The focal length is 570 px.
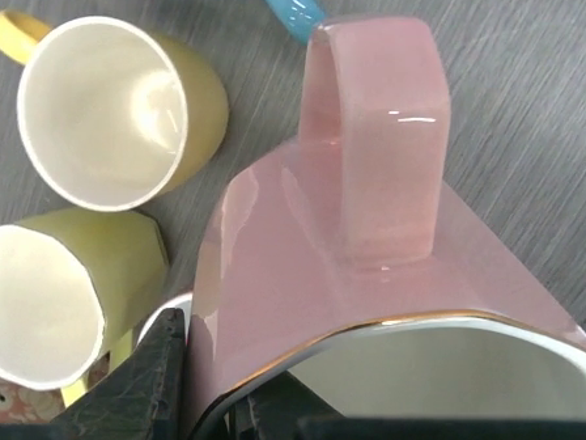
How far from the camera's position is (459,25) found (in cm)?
30.2

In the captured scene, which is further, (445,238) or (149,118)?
(149,118)

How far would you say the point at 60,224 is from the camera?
25.5cm

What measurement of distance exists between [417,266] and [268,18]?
0.25 meters

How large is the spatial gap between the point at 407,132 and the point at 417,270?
0.079ft

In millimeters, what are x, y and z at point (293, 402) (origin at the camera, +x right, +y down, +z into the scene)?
(0, 28, 87)

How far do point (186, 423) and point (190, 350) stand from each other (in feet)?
0.06

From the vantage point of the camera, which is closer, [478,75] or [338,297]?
[338,297]

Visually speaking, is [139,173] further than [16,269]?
Yes

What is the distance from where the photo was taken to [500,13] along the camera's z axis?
29.8 cm

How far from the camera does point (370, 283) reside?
94mm

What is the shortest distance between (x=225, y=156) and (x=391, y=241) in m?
0.25

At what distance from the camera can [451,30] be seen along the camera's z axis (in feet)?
0.99

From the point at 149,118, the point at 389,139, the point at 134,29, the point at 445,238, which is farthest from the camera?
the point at 149,118

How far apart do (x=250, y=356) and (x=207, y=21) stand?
10.67 inches

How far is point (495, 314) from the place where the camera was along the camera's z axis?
0.290 ft

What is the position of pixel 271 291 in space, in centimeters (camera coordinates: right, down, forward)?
(-0.4, 1.3, 10.1)

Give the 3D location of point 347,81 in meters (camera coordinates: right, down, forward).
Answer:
(0.007, -0.019, 0.083)

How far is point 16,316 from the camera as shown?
0.27 metres

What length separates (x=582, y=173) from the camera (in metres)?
0.31

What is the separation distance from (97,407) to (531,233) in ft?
0.92

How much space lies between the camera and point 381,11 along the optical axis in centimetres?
30.7

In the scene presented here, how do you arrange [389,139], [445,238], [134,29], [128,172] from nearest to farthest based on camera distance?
[389,139] → [445,238] → [134,29] → [128,172]
